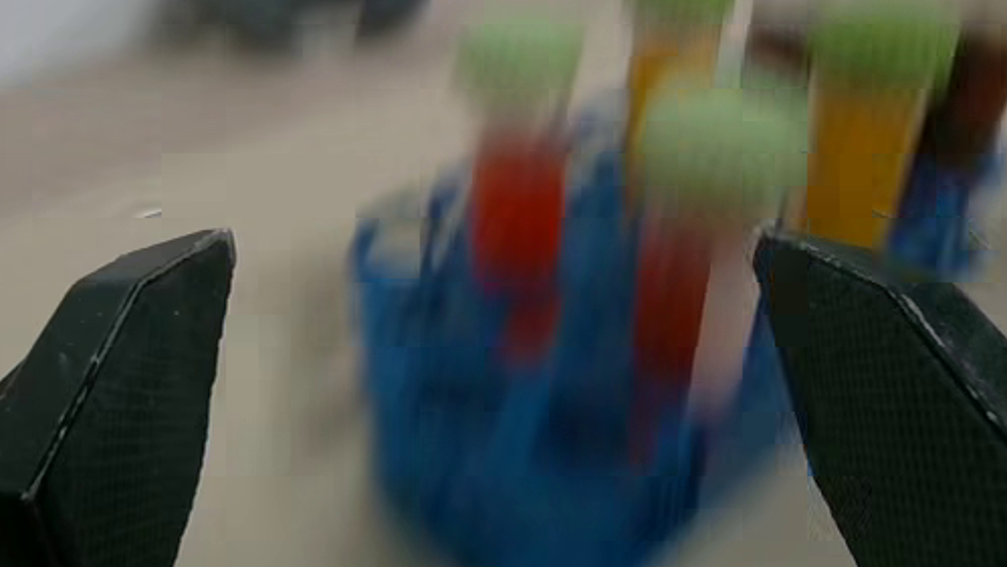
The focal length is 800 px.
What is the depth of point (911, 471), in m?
0.070
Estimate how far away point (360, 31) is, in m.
0.572
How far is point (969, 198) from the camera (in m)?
0.259
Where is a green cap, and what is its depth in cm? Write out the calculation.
Location: (874, 39)
Edges: (812, 40), (957, 40)
Size in the image = 957 - 812 = 145 px
Real size ≈ 3.4 cm
Distance from the camera = focal length × real size / size in the image = 800 × 3.4 / 145 = 18.8 cm
